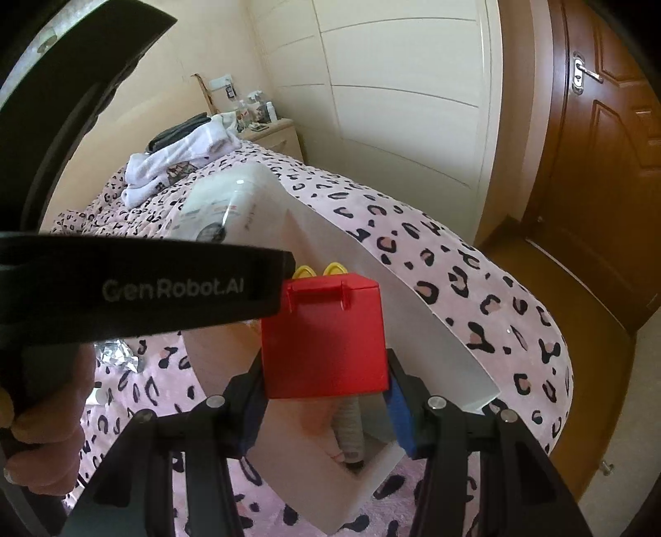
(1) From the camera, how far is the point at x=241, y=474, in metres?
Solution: ~0.208 m
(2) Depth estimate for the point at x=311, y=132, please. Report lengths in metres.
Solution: ~1.360 m
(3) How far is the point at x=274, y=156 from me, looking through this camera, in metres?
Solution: ~0.733 m
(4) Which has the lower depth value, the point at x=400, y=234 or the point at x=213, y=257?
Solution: the point at x=213, y=257
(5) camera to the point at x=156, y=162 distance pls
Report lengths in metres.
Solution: ~0.718 m
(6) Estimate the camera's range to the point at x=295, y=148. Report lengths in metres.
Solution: ~1.524 m
